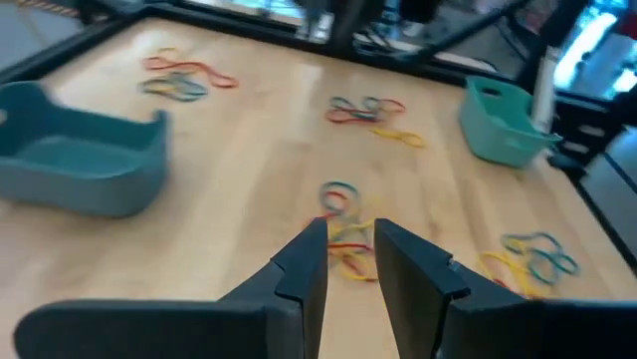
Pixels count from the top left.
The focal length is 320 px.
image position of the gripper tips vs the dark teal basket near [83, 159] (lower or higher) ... Lower.
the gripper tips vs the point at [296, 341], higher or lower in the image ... Higher.
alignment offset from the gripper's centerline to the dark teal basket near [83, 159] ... Left 246 millimetres, then down 30 millimetres.
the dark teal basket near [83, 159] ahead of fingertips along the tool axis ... 208 millimetres.
